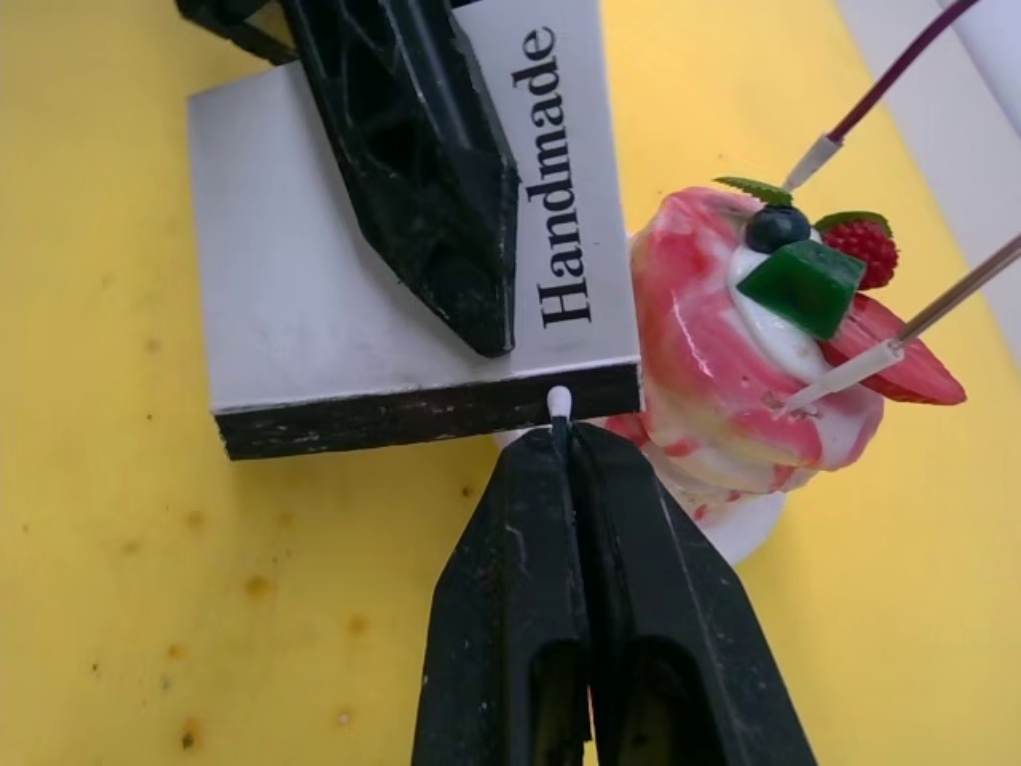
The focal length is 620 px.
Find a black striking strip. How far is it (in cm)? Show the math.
Location: (501, 406)
Opposite edges: (221, 439), (638, 389)
Apparent size = √((638 - 221)² + (439 - 389)²) = 420 px
Actual size ≈ 8.3 cm
Depth = focal length × actual size / apparent size = 620 × 8.3 / 420 = 12.3 cm
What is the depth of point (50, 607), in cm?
12.5
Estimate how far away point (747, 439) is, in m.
0.144
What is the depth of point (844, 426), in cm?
14.6
